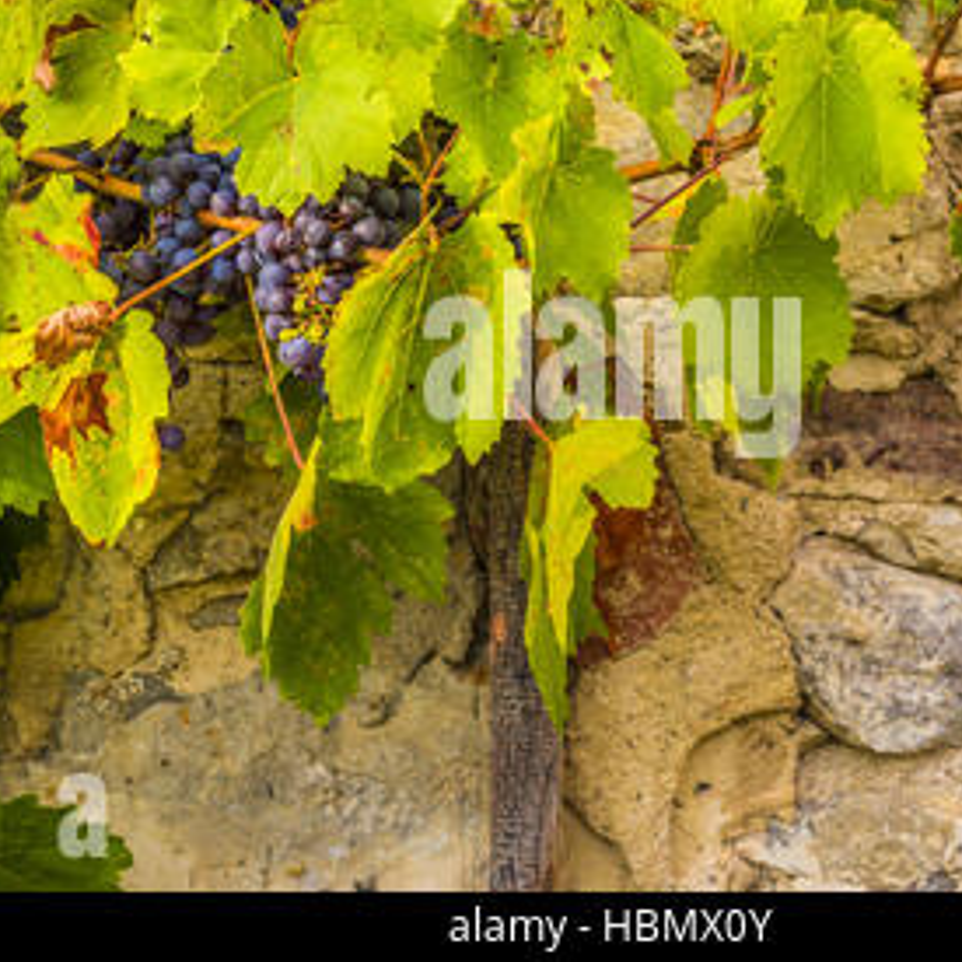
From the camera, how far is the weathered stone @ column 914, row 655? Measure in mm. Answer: 1220 millimeters
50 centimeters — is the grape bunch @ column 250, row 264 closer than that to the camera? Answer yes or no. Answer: no
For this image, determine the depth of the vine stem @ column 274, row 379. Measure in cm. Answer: 110.7 centimeters
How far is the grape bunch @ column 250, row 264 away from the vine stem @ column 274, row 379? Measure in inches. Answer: 3.0 inches
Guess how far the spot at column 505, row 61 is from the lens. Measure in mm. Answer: 970 millimeters
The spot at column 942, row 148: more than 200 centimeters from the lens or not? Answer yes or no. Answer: no
